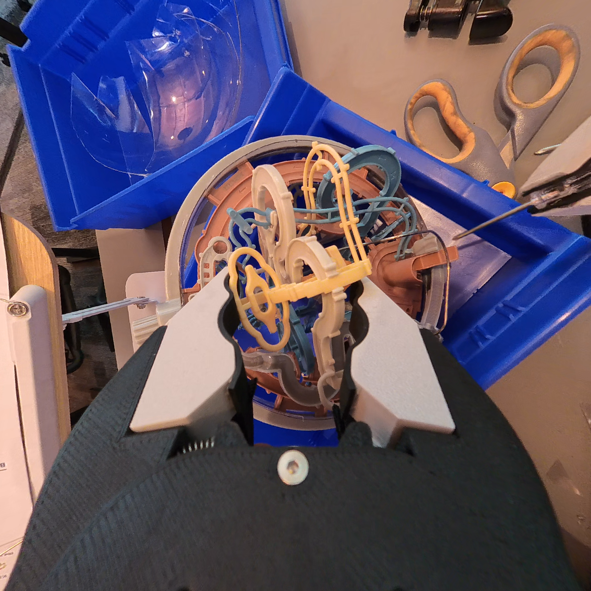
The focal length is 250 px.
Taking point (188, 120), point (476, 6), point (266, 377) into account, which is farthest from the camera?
point (188, 120)

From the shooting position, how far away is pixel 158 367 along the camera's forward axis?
7.5cm

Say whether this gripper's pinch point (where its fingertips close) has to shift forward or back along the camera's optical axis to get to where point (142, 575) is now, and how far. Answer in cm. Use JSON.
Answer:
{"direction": "back", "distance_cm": 11.4}

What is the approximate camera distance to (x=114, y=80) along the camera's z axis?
11.47 inches

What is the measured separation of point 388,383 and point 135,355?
78mm

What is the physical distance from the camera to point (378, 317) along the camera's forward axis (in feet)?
0.312

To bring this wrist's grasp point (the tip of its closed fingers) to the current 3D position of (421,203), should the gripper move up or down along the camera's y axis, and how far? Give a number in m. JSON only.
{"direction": "up", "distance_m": 0.068}

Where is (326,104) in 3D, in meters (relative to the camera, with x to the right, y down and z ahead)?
(0.025, -0.153, 0.199)

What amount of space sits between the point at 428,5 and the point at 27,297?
390 millimetres

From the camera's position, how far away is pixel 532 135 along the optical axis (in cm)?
18.8

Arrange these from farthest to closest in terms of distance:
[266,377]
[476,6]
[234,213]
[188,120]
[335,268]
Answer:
[188,120] > [476,6] > [266,377] > [234,213] > [335,268]

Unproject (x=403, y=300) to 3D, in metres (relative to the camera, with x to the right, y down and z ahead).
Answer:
(0.086, 0.004, 0.196)

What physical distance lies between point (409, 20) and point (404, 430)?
299mm

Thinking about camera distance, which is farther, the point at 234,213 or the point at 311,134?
the point at 311,134

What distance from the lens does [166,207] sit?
290 millimetres

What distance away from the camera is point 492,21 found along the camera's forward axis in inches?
7.05

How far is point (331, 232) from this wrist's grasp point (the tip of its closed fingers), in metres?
0.055

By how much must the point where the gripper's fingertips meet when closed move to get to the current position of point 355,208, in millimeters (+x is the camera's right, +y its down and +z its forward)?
(46, -51, 38)

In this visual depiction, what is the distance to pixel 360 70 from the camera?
23.2 cm

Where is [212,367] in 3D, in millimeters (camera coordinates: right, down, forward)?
(-25, 22, 75)

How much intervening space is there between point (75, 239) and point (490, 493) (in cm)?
235.2

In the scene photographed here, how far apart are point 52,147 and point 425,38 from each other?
0.405m

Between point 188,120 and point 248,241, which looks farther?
point 188,120

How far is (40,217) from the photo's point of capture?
1874 millimetres

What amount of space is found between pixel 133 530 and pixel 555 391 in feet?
0.968

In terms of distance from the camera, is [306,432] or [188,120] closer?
[306,432]

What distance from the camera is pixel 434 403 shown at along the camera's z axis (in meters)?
0.065
